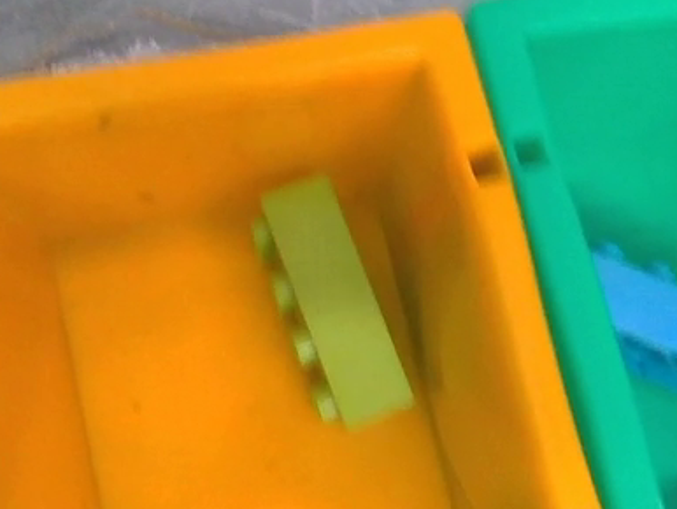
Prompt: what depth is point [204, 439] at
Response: 19 centimetres

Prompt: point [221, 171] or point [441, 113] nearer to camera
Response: Point [441, 113]

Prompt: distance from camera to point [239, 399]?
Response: 20 centimetres

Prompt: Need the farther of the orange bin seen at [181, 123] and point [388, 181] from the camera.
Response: Point [388, 181]

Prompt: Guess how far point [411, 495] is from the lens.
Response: 20 centimetres

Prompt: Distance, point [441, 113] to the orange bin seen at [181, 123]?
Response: 5 centimetres

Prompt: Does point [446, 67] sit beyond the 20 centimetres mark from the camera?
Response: No

